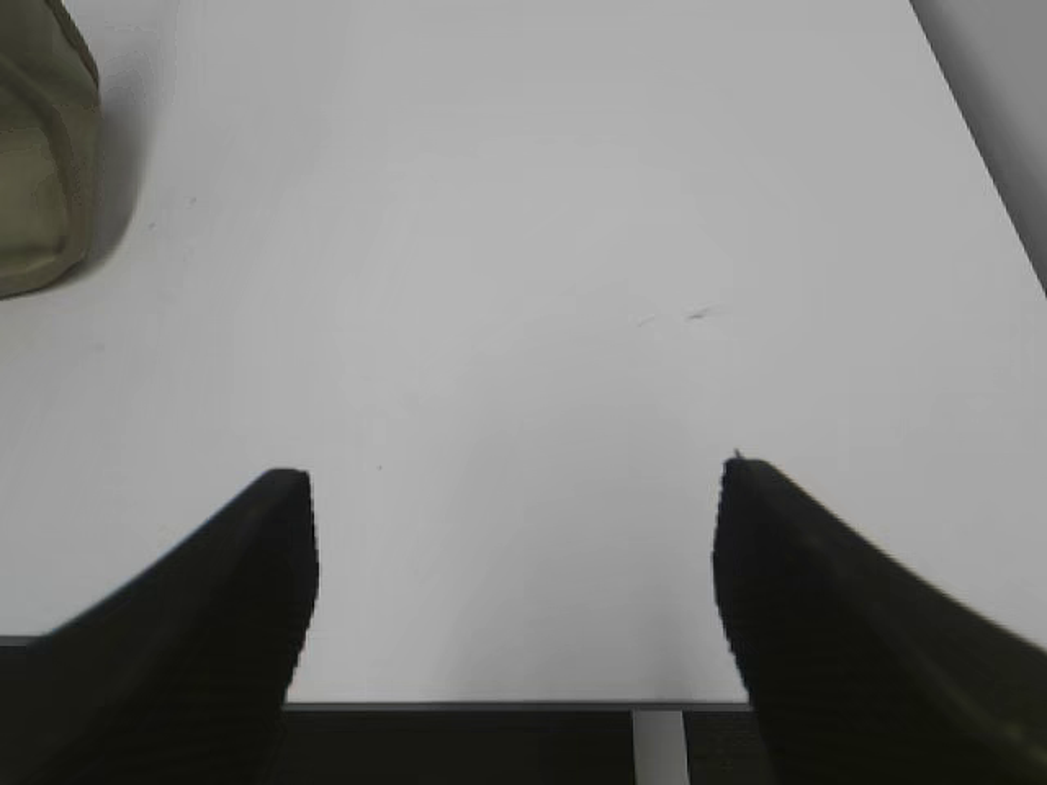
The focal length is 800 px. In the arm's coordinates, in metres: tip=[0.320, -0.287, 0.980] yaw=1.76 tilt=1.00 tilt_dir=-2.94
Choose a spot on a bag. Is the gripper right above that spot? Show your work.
Bag: pixel (49, 72)
Where the gripper would land: (524, 730)
Offset right in the image ~ -0.173 m
Offset up in the image ~ 0.214 m
Image right, in the arm's axes = (cos(yaw), sin(yaw)) = (cos(1.76), sin(1.76)) = (-0.188, 0.982)
Image up, in the arm's axes = (-sin(yaw), cos(yaw)) = (-0.982, -0.188)
Move = offset right * image right + offset up * image up = -0.173 * (-0.188, 0.982) + 0.214 * (-0.982, -0.188) = (-0.178, -0.210) m
New position = tip + move = (0.320, -0.287) + (-0.178, -0.210) = (0.142, -0.497) m
Distance to move = sqrt((-0.178)**2 + (-0.210)**2) = 0.275 m
Lined up (within 0.02 m)? 0.275 >= 0.02, so no
